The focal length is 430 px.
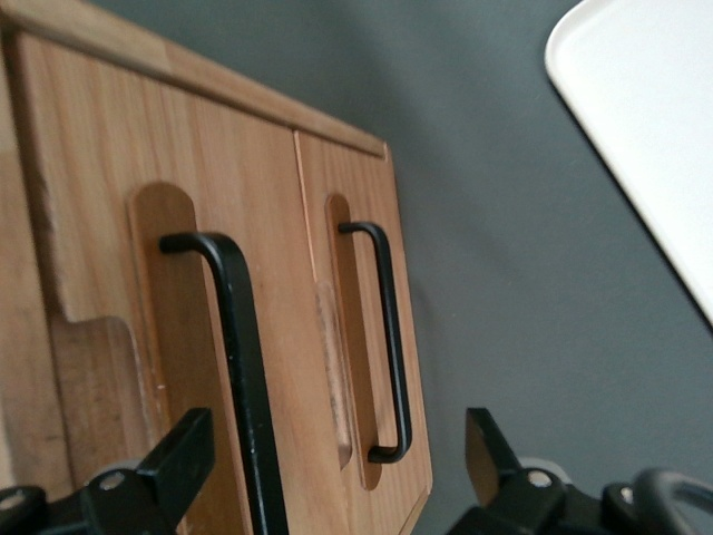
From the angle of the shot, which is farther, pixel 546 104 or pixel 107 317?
pixel 546 104

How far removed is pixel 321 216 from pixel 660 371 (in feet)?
0.940

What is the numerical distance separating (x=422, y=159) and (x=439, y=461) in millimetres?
288

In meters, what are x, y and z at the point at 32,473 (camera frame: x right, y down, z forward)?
(-0.091, 0.057, 0.117)

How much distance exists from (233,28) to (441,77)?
0.800 ft

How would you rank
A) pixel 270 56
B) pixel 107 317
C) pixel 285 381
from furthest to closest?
pixel 270 56 → pixel 285 381 → pixel 107 317

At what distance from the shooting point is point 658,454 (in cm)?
33.6

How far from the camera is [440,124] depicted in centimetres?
38.1

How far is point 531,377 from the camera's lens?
371 millimetres

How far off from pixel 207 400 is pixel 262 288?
0.204 feet

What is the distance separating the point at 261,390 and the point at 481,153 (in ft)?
0.957

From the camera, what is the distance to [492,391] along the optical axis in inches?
15.20

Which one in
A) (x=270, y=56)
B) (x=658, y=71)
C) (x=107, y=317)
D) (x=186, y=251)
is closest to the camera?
(x=107, y=317)

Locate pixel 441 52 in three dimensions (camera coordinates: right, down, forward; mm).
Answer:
(70, -189, 374)

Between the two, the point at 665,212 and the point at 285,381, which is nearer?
the point at 285,381

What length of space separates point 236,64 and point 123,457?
1.428 ft

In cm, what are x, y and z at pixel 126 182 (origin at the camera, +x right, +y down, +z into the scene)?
(-8.3, -3.0, 15.0)

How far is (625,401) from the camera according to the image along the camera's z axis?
342 mm

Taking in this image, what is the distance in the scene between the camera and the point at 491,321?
38.0cm

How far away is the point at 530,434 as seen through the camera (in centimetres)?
37.6

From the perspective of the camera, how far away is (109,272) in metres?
0.141

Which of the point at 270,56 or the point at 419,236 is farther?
the point at 270,56

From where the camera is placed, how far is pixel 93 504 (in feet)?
0.291
